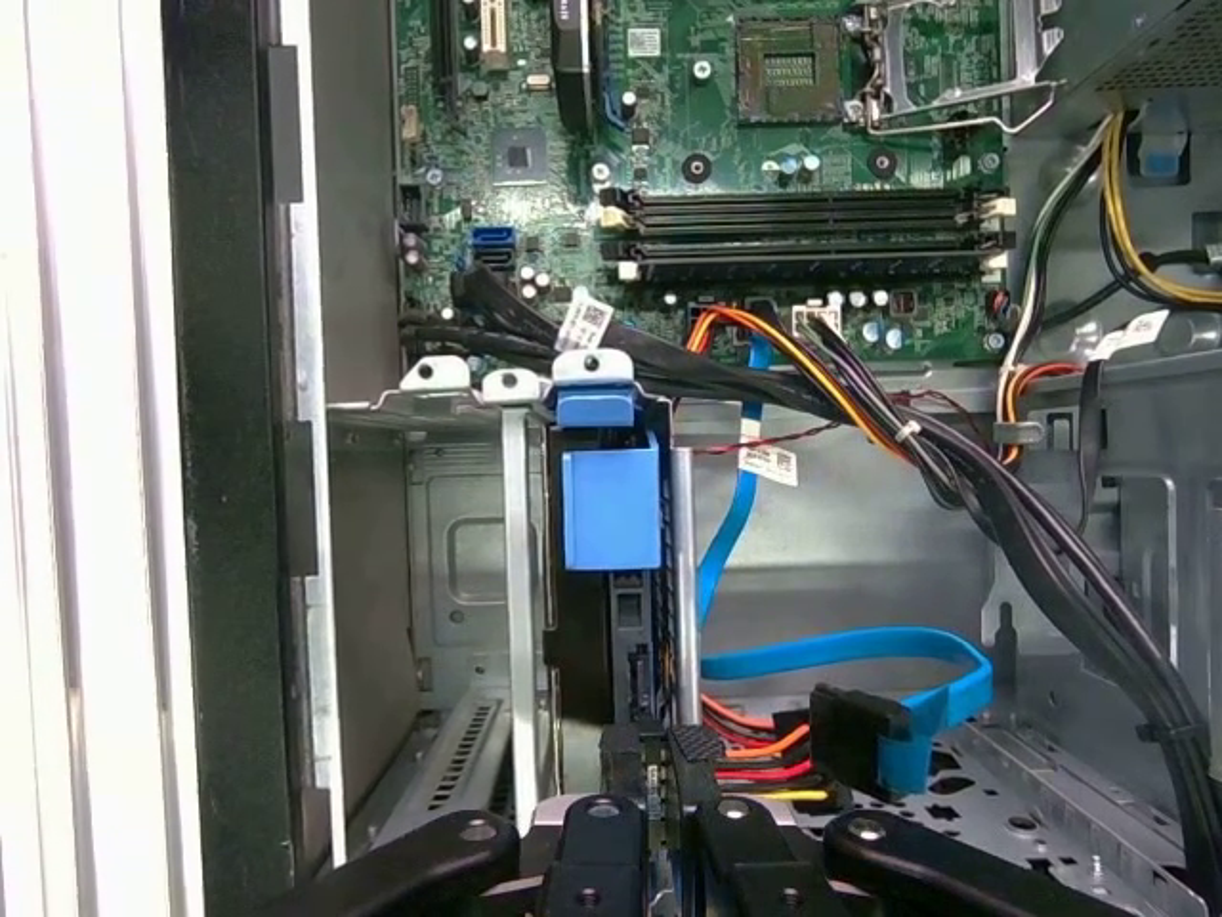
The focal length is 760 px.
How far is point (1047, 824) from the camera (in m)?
0.229
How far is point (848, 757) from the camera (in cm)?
17.1
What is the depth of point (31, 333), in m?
0.326
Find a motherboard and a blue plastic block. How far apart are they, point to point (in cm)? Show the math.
Motherboard: at (659, 157), depth ≈ 30.6 cm
Blue plastic block: at (613, 488), depth ≈ 16.6 cm
Offset in the image plane ≈ 13.2 cm
Depth offset = 30.6 - 16.6 = 14.0 cm
Distance = sqrt(offset in the image plane^2 + depth offset^2) = sqrt(13.2^2 + 14.0^2) = 19.2 cm
